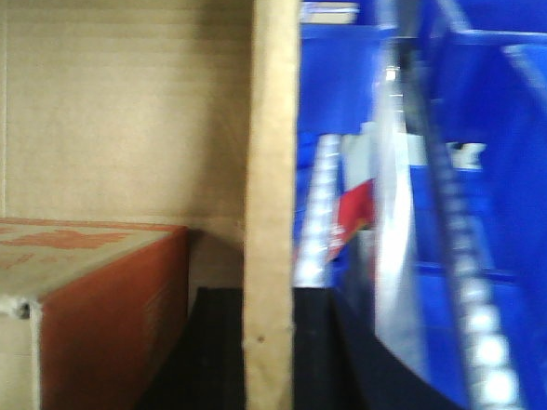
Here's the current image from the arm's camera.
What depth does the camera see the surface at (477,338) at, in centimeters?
42.9cm

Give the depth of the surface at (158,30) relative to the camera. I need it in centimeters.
24.6cm

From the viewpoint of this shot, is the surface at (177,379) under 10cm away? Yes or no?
yes

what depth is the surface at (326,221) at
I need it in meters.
0.602m

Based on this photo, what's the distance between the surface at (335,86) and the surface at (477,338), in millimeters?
368mm

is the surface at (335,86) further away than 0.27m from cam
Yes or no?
yes

